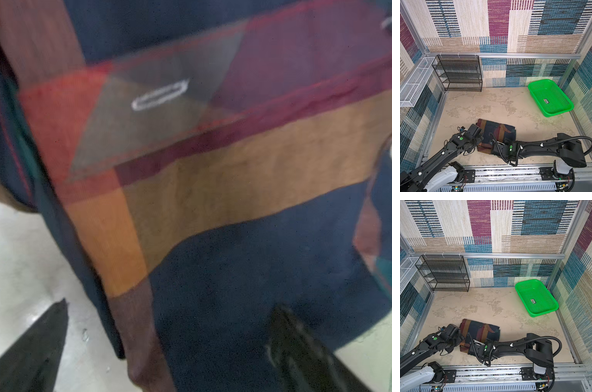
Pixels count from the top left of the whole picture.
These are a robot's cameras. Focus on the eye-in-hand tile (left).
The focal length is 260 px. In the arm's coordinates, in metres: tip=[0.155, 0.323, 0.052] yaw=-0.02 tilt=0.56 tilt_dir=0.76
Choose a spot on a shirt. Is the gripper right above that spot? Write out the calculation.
Shirt: pixel (223, 138)
Spot straight below the gripper: (134, 276)
Offset right in the image ≈ 0.024 m
Offset up in the image ≈ 0.062 m
Image right, in the arm's axes = (cos(yaw), sin(yaw)) = (cos(-0.02), sin(-0.02)) = (1.000, -0.020)
Image up, in the arm's axes = (-sin(yaw), cos(yaw)) = (0.020, 1.000)
Move = offset right · image right + offset up · image up = 0.024 · (1.000, -0.020) + 0.062 · (0.020, 1.000) = (0.025, 0.062) m
Target = tip + move = (0.155, 0.323) + (0.025, 0.062) = (0.180, 0.385) m
Length of the move = √(0.025² + 0.062²) = 0.067 m
Lined up (within 0.02 m)? 0.067 ≥ 0.02, so no
